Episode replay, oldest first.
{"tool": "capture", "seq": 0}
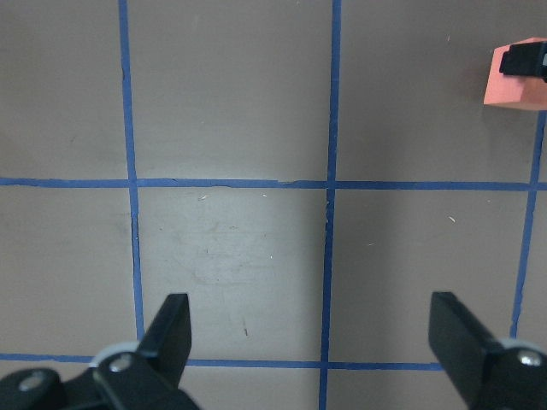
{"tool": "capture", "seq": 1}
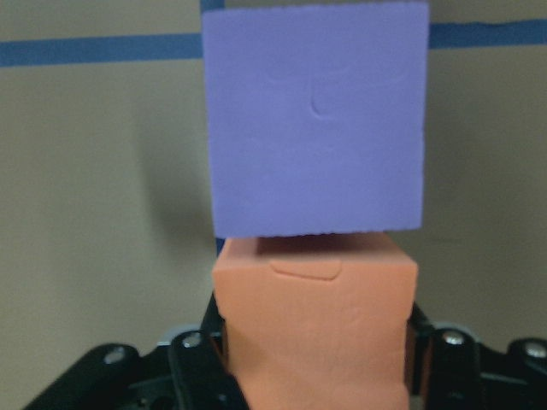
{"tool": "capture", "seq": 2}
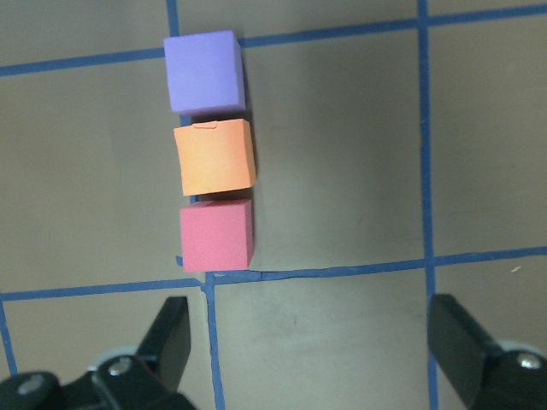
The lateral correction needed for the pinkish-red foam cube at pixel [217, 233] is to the left.
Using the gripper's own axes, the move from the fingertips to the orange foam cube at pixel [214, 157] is 7.4 centimetres to the left, 3.9 centimetres up and 20.0 centimetres forward.
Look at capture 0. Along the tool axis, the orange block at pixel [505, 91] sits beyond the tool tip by 27.6 centimetres.
